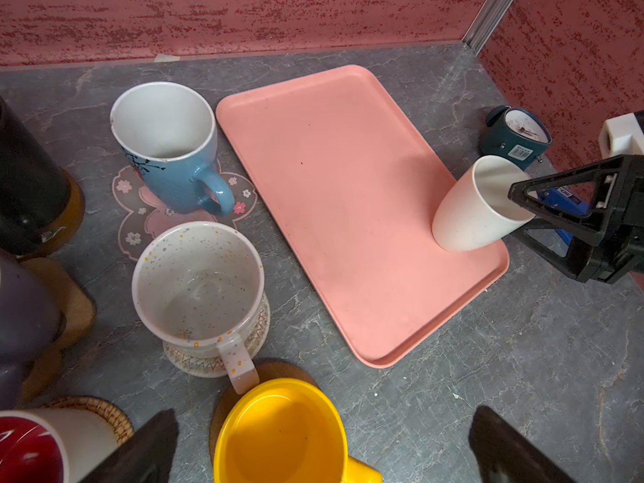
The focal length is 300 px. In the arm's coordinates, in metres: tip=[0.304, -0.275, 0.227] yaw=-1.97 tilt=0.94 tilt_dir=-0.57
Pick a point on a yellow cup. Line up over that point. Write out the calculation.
Yellow cup: at (274, 450)
Going straight down, the gripper lands at: (272, 416)
Offset right in the picture ≈ 0.004 m
Offset up in the picture ≈ -0.024 m
Picture right, in the arm's axes = (cos(yaw), sin(yaw)) = (cos(-1.97), sin(-1.97)) = (-0.389, -0.921)
Picture up, in the arm's axes = (-sin(yaw), cos(yaw)) = (0.921, -0.389)
Move = offset right · picture right + offset up · picture up = 0.004 · (-0.389, -0.921) + (-0.024) · (0.921, -0.389) = (-0.024, 0.006) m
Goal = tip + move = (0.304, -0.275) + (-0.024, 0.006) = (0.280, -0.269) m
Distance to move = √((-0.024)² + 0.006²) = 0.025 m
Lined up before the move (within 0.02 m)? 0.025 ≥ 0.02, so no
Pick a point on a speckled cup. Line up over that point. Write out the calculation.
Speckled cup: at (197, 286)
Going straight down, the gripper lands at: (272, 416)
Offset right in the picture ≈ -0.081 m
Offset up in the picture ≈ 0.110 m
Picture right, in the arm's axes = (cos(yaw), sin(yaw)) = (cos(-1.97), sin(-1.97)) = (-0.389, -0.921)
Picture up, in the arm's axes = (-sin(yaw), cos(yaw)) = (0.921, -0.389)
Move = offset right · picture right + offset up · picture up = -0.081 · (-0.389, -0.921) + 0.110 · (0.921, -0.389) = (0.133, 0.032) m
Goal = tip + move = (0.304, -0.275) + (0.133, 0.032) = (0.437, -0.243) m
Distance to move = √(0.133² + 0.032²) = 0.137 m
Lined up before the move (within 0.02 m)? 0.137 ≥ 0.02, so no
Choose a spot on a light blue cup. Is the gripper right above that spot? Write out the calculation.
Light blue cup: at (169, 147)
Going straight down, the gripper lands at: (272, 416)
Offset right in the picture ≈ -0.125 m
Offset up in the picture ≈ 0.236 m
Picture right, in the arm's axes = (cos(yaw), sin(yaw)) = (cos(-1.97), sin(-1.97)) = (-0.389, -0.921)
Picture up, in the arm's axes = (-sin(yaw), cos(yaw)) = (0.921, -0.389)
Move = offset right · picture right + offset up · picture up = -0.125 · (-0.389, -0.921) + 0.236 · (0.921, -0.389) = (0.266, 0.023) m
Goal = tip + move = (0.304, -0.275) + (0.266, 0.023) = (0.570, -0.252) m
Distance to move = √(0.266² + 0.023²) = 0.267 m
Lined up (within 0.02 m)? 0.267 ≥ 0.02, so no
